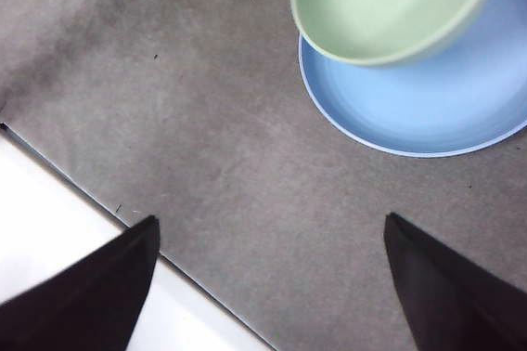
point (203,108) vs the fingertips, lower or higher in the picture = Higher
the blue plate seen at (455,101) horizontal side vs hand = Right
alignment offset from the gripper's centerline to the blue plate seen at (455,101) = 14.0 cm right, 2.6 cm down
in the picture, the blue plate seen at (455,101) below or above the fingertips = Above
